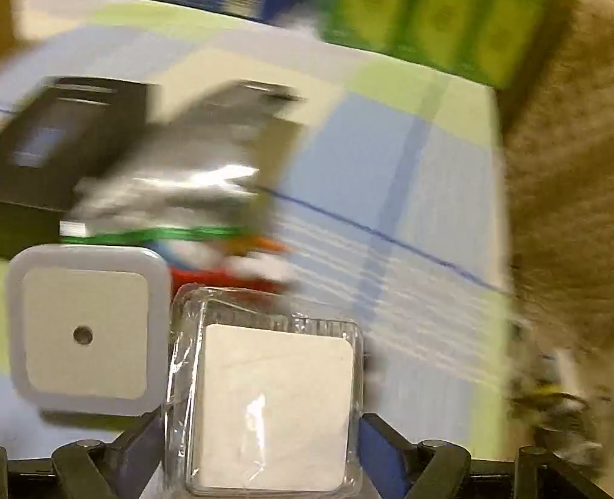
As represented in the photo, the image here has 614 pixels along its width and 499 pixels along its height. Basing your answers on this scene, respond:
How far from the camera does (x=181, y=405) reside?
0.12 m

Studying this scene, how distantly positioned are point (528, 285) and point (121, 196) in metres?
0.71

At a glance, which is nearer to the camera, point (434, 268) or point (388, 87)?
point (434, 268)

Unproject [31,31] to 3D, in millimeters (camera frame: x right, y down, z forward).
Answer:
(-285, -250, 384)

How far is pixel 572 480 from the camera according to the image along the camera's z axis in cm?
6.8

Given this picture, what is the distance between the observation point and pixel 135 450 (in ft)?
0.32

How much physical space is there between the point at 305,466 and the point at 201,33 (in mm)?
437

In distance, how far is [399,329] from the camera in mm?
237

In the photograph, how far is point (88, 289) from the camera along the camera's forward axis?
14.5 cm

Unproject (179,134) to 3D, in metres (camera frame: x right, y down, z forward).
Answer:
(-0.061, -0.058, 0.213)

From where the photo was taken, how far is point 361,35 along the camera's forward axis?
1.539 ft

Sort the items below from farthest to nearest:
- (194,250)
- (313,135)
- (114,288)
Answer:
(313,135) > (194,250) > (114,288)

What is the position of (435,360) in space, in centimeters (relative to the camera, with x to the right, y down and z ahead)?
(6.9, 5.7, 22.9)

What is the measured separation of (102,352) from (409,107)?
359 mm

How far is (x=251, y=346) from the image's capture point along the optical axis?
0.421 feet

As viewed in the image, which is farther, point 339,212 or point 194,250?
point 339,212

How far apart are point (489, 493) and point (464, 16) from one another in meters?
0.51

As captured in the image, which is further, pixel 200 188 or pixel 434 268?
pixel 434 268

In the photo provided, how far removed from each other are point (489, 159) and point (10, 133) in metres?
0.38

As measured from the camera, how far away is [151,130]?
0.24 m

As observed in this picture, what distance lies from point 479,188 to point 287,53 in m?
0.23

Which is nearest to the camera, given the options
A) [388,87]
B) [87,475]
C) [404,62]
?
[87,475]

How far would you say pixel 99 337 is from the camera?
0.15 m
